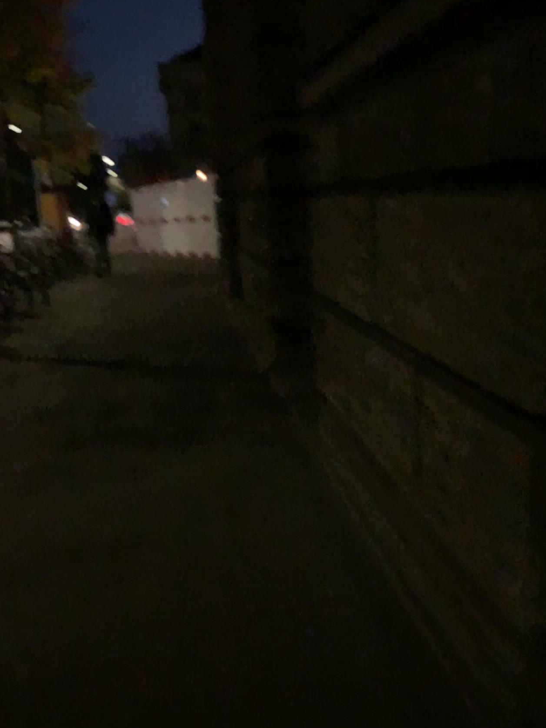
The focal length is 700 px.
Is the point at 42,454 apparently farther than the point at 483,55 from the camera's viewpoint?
Yes

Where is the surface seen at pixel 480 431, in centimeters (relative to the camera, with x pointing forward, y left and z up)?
(170, -50, -16)

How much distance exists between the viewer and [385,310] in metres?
2.38

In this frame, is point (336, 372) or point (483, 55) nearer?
point (483, 55)

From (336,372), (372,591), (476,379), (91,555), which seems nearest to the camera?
(476,379)

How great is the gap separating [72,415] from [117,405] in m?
0.33

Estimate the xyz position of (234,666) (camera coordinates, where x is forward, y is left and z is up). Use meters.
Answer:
(2.02, 0.11, -0.88)

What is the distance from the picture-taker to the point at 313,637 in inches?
84.0

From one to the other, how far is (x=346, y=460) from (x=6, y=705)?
1.71m

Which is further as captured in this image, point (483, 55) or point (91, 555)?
point (91, 555)

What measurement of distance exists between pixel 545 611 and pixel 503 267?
79 cm

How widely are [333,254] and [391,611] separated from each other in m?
1.52

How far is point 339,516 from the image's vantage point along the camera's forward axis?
293 cm

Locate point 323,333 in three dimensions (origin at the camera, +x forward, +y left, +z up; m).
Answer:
(3.41, -0.24, 0.15)

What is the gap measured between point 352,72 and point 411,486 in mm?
1451

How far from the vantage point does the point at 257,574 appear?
2.50 m

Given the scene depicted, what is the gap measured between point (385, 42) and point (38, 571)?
2.19 m

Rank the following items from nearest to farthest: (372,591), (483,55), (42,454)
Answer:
(483,55) < (372,591) < (42,454)

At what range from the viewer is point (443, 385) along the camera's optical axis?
1.90 metres

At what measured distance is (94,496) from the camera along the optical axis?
130 inches

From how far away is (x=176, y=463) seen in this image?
12.0ft

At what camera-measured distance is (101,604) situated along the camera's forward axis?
239 centimetres

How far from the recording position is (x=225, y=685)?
1.94 m
